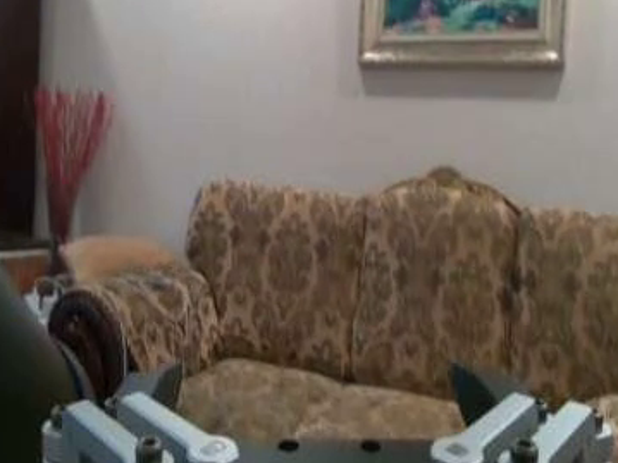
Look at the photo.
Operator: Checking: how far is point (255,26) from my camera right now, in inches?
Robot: 102.1 inches.
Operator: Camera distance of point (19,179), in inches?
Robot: 114.5 inches.
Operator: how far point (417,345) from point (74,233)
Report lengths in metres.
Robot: 1.887 metres.
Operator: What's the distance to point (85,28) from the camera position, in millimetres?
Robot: 2896 millimetres.
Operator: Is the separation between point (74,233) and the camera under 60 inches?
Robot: Nope.
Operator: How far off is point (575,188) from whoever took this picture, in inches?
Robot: 86.2 inches.
